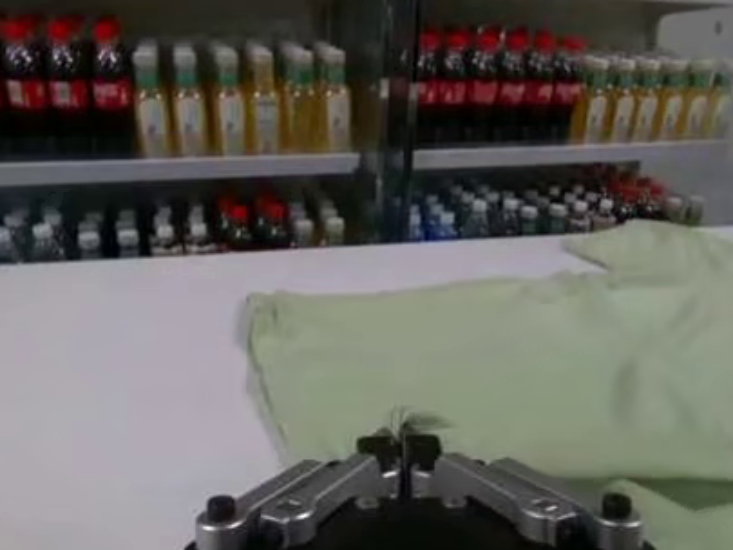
Which has the lower depth value, the spot at pixel (688,531) or the spot at pixel (328,350)?
The spot at pixel (688,531).
Judging by depth only, is the spot at pixel (514,266) nearer to the viewer than the spot at pixel (236,172)? Yes or no?
Yes.
What is the distance between the camera and the spot at pixel (449,66)? In centimetres, please.
128.8 cm.
Camera distance of the spot at pixel (288,462)? In centimetres, please.
29.7 cm.
Distance of the spot at pixel (721,299) from the lens? In centimetres, please.
49.5 cm.
